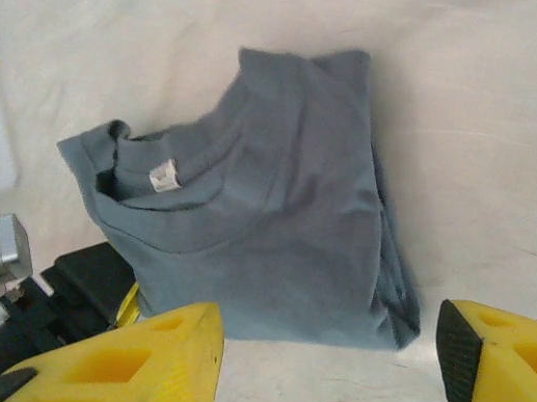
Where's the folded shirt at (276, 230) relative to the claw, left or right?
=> Left.
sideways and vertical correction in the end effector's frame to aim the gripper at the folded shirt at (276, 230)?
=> 2.7 cm left and 5.5 cm down.
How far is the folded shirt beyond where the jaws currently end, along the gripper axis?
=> ~11.6 cm.
